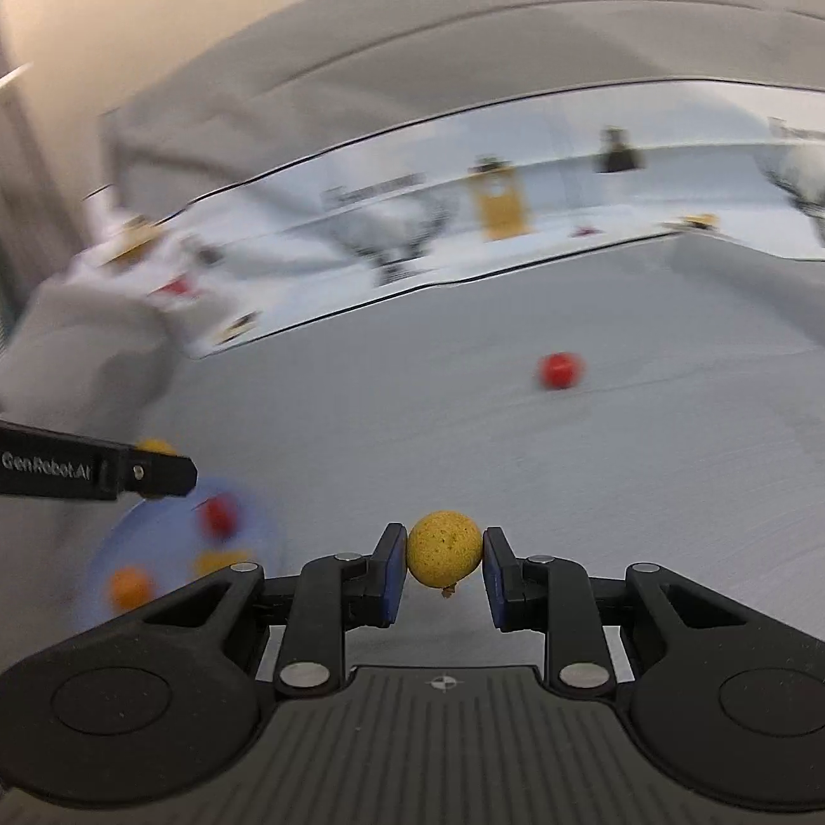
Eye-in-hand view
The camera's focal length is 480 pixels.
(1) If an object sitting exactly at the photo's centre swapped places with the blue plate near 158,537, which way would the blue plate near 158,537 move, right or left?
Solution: Right
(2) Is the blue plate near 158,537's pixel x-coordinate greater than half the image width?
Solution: No
